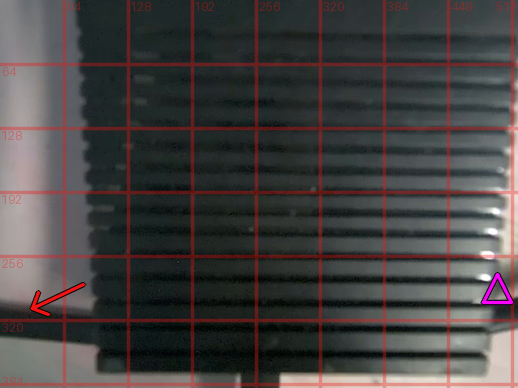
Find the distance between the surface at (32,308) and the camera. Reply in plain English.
The surface at (32,308) appears at a camera distance of 8.9 cm.

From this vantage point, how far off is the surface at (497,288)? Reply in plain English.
Seen from the camera, the surface at (497,288) lies at a depth of 9.0 cm.

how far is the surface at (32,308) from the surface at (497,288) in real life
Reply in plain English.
Between the surface at (497,288) and the surface at (32,308), the distance is 11.1 cm.

